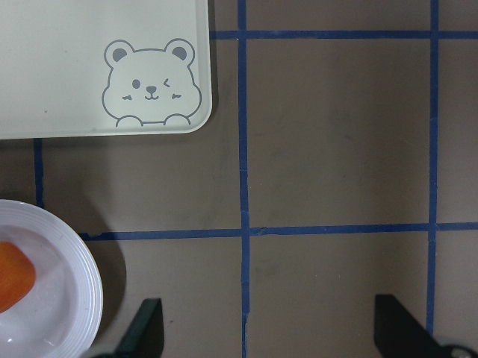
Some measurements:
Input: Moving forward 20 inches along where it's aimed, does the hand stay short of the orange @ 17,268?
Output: no
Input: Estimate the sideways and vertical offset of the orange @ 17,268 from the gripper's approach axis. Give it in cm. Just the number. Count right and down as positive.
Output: [-25.2, 5.7]
